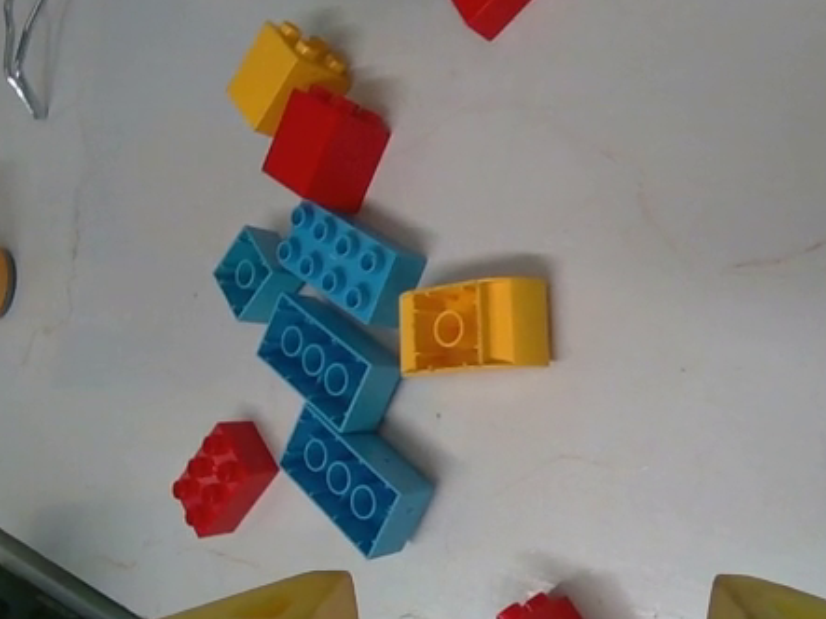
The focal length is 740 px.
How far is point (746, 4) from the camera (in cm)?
23.4
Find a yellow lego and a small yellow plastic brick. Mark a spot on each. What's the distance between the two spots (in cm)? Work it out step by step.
Yellow lego: pixel (485, 323), depth ≈ 25.7 cm
Small yellow plastic brick: pixel (284, 62), depth ≈ 31.0 cm
Gap across the image ≈ 14.3 cm
Depth gap = 31.0 − 25.7 = 5.3 cm
Distance = √(gap across the image² + depth gap²) = √(14.3² + 5.3²) = 15.3 cm
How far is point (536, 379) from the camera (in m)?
0.269
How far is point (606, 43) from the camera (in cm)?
26.1
